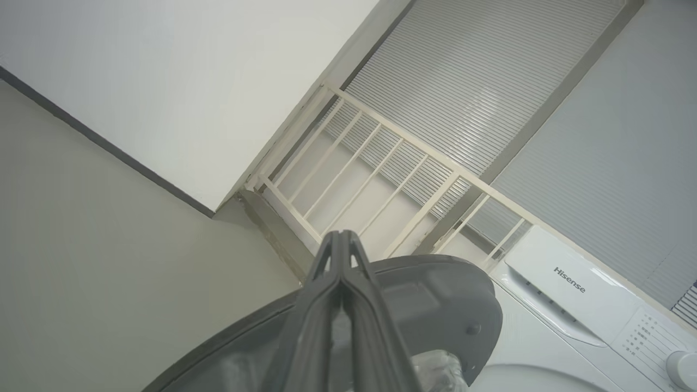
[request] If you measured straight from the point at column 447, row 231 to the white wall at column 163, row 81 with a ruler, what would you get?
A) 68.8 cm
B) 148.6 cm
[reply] B
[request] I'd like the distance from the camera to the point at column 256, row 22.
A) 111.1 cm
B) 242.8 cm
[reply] A
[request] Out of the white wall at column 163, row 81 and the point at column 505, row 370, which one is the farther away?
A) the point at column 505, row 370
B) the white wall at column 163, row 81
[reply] B
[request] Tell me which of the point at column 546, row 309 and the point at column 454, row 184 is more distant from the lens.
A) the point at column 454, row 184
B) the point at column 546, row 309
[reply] A
